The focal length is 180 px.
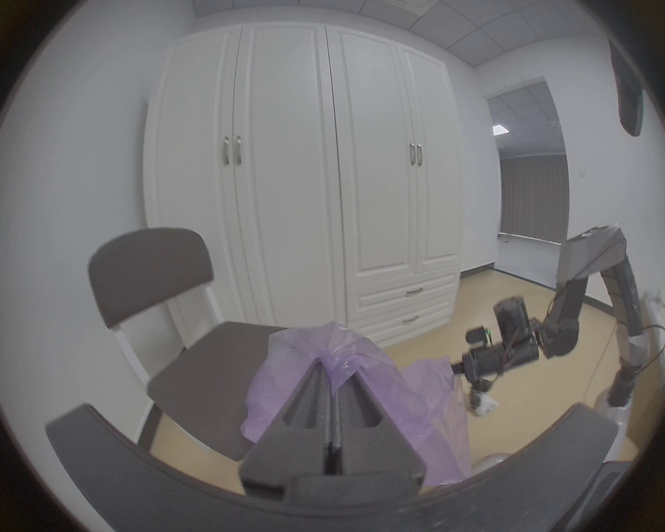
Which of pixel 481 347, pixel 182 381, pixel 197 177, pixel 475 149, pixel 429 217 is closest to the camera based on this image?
pixel 481 347

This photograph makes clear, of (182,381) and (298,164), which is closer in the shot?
(182,381)

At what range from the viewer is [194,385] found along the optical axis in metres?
0.301

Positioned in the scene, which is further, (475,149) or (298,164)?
(475,149)

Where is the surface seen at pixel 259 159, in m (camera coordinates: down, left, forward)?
(-0.396, 0.267, 0.574)

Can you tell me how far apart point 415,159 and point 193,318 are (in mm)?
1250

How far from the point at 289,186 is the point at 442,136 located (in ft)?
2.824

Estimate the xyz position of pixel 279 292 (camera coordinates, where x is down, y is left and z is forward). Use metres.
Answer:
(0.106, 0.220, 0.727)

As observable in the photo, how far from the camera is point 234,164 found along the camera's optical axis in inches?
21.73

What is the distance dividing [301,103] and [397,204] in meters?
0.595

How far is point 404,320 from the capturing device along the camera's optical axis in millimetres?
973

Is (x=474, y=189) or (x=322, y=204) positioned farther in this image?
(x=474, y=189)

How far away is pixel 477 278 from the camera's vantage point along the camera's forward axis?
5.956 ft

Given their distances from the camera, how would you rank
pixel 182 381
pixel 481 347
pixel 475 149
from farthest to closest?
pixel 475 149, pixel 182 381, pixel 481 347

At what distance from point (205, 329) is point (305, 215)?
2.170ft

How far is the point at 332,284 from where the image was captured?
0.785 meters

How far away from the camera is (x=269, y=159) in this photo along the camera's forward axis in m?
0.584

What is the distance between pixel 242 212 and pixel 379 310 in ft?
2.528

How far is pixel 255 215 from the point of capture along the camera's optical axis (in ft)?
2.048

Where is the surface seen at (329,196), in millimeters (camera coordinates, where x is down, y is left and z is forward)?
(-277, 11, 683)

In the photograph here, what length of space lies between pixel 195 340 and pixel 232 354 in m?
0.452

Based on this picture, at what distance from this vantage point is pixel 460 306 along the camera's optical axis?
131.7 cm

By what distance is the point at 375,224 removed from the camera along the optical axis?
77.0cm
